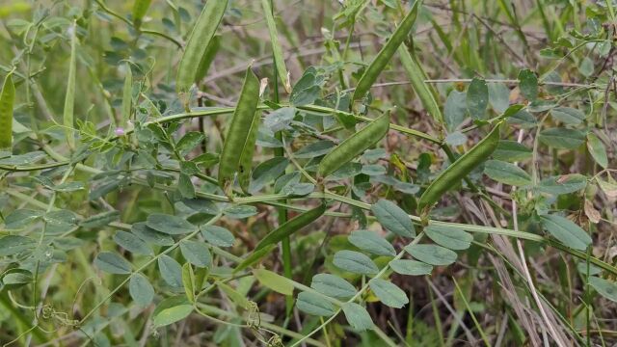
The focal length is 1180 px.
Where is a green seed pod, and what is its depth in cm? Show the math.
Location: (241, 132)
Opposite edges: (224, 188), (254, 74)
Apparent span = sqrt((254 - 224)^2 + (188 - 74)^2) = 118 px
Real span ≈ 4.8 cm
Distance = focal length * real span / apparent span = 1180 * 4.8 / 118 = 48.0 cm
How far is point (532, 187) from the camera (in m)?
0.52
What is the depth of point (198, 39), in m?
0.51
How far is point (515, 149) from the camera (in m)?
0.53
